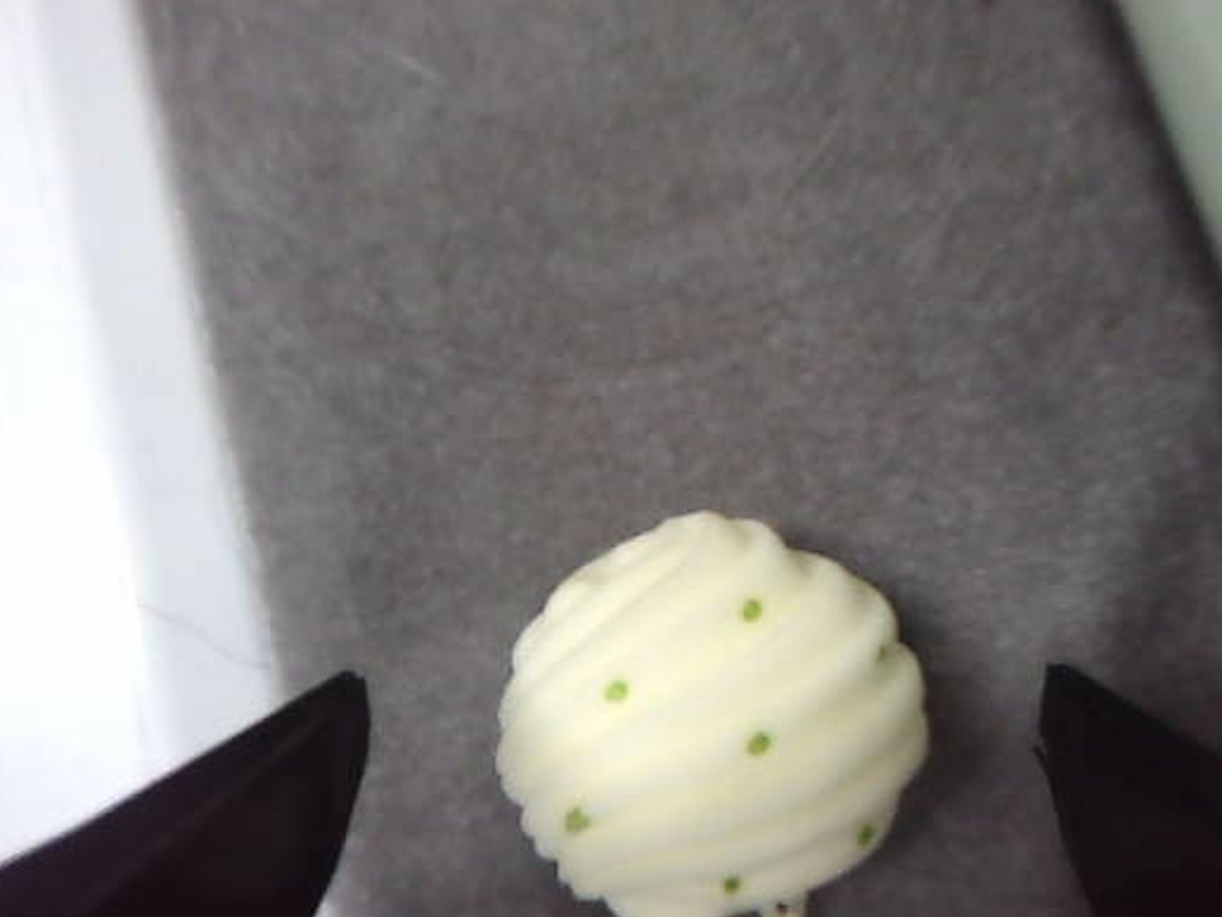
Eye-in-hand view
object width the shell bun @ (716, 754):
5.4 cm
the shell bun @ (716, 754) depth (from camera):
13.0 cm
